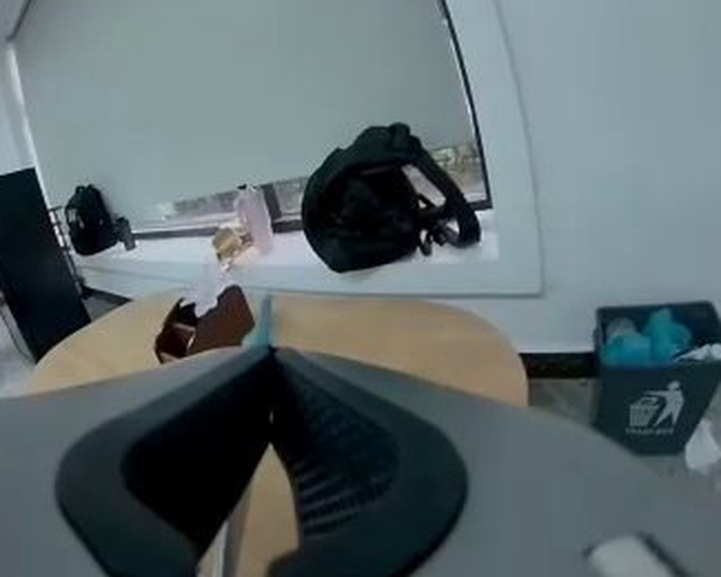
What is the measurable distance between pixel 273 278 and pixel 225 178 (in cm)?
51.9

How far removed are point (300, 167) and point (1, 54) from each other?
340.7 cm

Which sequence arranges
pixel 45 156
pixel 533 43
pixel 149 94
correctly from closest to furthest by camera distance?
pixel 533 43, pixel 149 94, pixel 45 156

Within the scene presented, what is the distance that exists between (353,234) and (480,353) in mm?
483

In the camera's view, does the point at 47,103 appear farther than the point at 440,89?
Yes

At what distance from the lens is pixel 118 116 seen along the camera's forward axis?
4.319 ft

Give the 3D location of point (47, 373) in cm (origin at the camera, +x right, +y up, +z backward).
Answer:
(-66.3, -24.4, -56.5)

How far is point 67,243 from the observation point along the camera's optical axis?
1967mm

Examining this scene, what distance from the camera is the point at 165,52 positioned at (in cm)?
102.0

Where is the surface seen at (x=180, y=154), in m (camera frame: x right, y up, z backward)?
(-0.812, 0.588, -1.288)

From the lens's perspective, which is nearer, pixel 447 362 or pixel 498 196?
pixel 447 362

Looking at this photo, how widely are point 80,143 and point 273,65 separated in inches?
67.99

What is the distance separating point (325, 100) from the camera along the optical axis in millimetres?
947

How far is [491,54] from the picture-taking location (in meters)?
0.564

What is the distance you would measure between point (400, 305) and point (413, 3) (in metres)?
0.793

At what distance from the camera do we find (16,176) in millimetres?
1065

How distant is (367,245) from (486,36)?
1.822 feet

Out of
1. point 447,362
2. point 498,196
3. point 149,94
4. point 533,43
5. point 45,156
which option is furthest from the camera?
point 45,156

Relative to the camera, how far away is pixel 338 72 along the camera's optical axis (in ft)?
2.894

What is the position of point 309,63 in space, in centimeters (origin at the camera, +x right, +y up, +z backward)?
(-13.5, 70.3, -89.0)

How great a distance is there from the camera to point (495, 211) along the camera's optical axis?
745mm

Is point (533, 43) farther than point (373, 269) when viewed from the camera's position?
No

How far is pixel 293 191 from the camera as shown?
1328 mm
